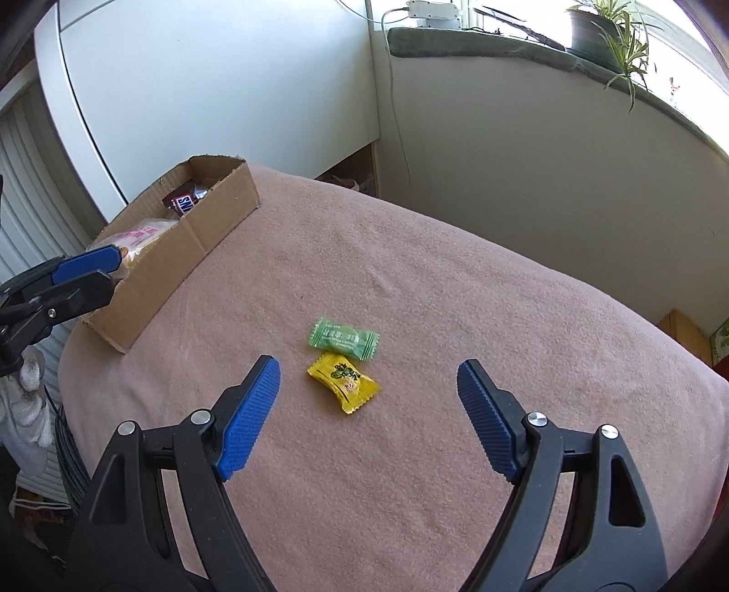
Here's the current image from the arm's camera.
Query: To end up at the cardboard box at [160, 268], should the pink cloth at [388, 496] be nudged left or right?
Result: left
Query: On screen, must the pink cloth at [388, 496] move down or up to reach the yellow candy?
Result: up
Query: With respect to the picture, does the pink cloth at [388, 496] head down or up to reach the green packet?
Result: up
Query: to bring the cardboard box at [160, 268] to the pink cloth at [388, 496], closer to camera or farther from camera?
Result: closer
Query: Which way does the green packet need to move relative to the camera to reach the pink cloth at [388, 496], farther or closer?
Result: closer
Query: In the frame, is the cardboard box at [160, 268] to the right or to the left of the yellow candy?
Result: left
